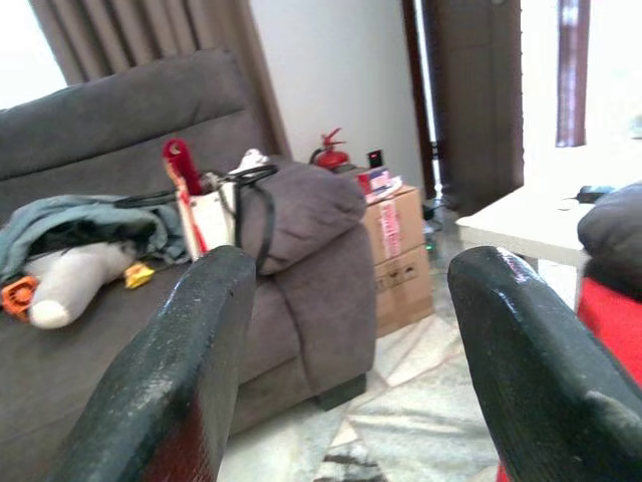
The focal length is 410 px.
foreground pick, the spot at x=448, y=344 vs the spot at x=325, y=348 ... the spot at x=325, y=348
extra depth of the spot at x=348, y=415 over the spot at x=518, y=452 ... 90.1 cm
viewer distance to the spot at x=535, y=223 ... 92.8 cm
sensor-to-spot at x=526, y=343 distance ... 6.5 cm
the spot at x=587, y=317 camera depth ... 49.3 cm
